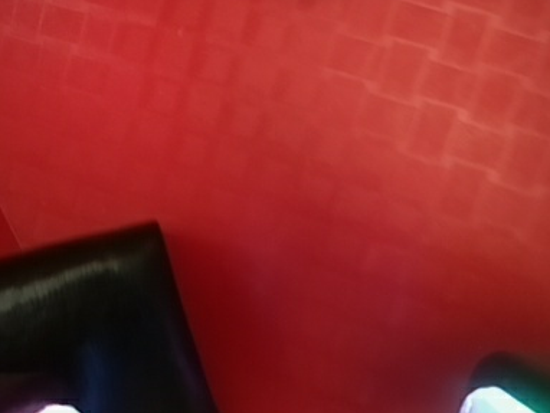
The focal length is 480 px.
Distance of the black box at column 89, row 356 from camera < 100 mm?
Yes.
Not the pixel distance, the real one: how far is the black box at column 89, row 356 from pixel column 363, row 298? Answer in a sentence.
distance from the black box at column 89, row 356 to pixel column 363, row 298 is roughly 50 mm
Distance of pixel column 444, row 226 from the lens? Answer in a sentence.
The camera is separated from pixel column 444, row 226 by 88 mm.
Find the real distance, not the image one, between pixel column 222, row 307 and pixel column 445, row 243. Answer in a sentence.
Going straight from pixel column 222, row 307 to pixel column 445, row 243 covers 44 mm.
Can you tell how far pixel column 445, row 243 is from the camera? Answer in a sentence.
From where the picture was taken, pixel column 445, row 243 is about 88 mm away.
